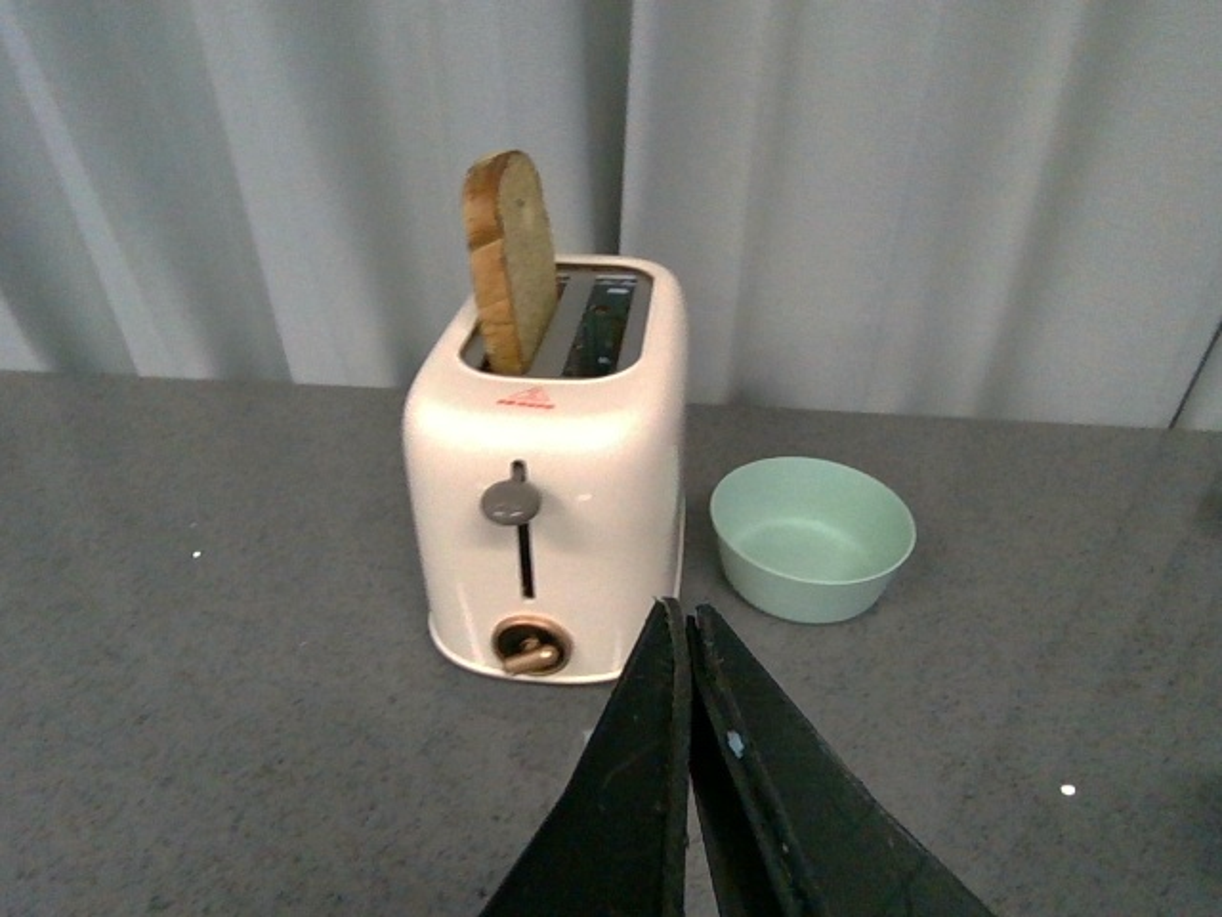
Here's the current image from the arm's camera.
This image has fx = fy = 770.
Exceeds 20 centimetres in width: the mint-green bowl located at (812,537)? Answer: No
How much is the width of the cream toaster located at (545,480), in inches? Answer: Around 4.8 inches
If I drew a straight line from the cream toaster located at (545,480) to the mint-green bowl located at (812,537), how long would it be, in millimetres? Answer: Around 255 millimetres
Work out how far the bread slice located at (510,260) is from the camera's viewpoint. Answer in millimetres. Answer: Around 354 millimetres
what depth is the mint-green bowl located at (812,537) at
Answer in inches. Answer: Around 19.9 inches
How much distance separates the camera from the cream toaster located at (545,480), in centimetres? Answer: Around 31.2 centimetres
